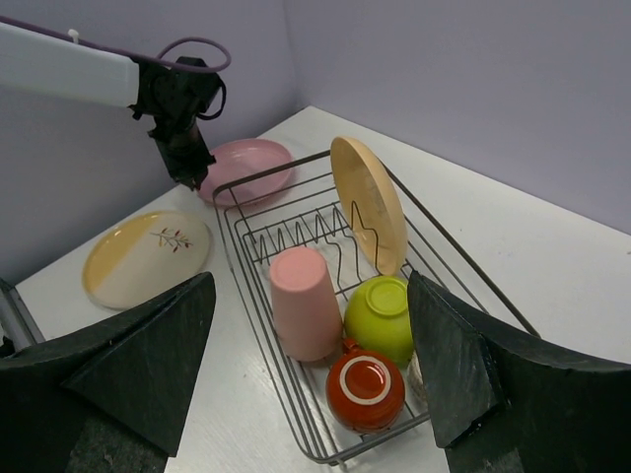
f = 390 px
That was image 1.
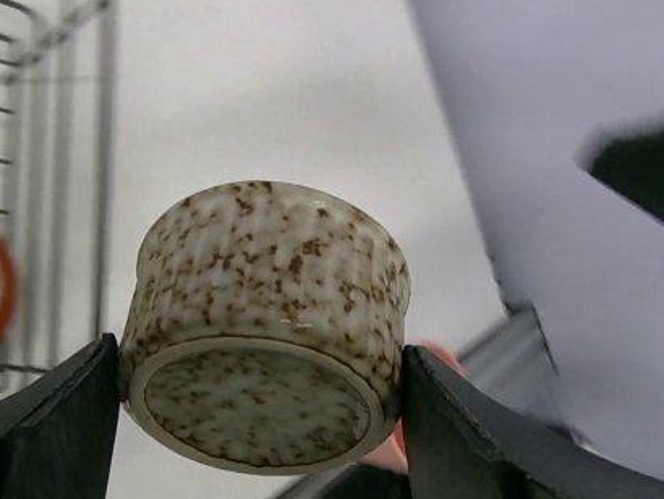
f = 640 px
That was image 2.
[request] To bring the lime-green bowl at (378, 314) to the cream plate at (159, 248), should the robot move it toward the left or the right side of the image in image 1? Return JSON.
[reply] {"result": "left"}
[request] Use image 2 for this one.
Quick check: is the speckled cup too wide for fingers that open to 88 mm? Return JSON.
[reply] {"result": false}
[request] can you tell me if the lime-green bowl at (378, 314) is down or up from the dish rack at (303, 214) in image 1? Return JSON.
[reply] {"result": "down"}
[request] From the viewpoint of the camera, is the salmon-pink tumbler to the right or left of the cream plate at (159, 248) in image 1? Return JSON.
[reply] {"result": "right"}
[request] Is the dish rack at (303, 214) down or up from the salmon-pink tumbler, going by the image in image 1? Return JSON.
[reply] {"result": "up"}
